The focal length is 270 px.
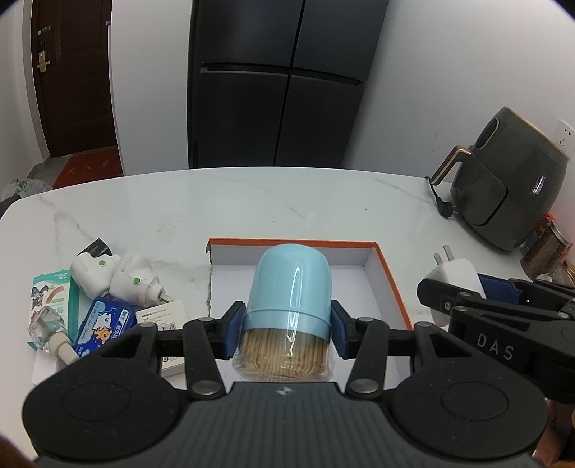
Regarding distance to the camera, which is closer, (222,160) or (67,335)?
(67,335)

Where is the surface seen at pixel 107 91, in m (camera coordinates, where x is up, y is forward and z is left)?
(1.157, 1.412, 1.342)

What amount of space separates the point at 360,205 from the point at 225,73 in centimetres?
91.4

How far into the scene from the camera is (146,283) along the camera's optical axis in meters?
0.27

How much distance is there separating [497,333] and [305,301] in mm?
89

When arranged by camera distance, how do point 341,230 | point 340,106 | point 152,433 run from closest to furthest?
1. point 152,433
2. point 341,230
3. point 340,106

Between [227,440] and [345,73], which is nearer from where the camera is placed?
[227,440]

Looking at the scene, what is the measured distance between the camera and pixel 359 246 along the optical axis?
1.205ft

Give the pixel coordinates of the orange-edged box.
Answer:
(393, 288)

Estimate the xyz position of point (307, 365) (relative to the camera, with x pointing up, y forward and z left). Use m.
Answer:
(-0.052, 0.109, -0.009)

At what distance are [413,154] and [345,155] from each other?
1.911 ft

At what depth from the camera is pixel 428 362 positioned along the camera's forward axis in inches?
2.65

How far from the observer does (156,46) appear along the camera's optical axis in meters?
0.77

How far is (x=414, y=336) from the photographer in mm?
90

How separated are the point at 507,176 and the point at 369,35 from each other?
3.380 feet

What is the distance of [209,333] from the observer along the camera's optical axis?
0.10 m

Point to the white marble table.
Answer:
(251, 198)

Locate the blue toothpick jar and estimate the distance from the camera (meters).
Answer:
(289, 284), 0.127 meters

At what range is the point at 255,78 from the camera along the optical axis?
1.02 metres

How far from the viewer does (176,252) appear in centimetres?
36.1
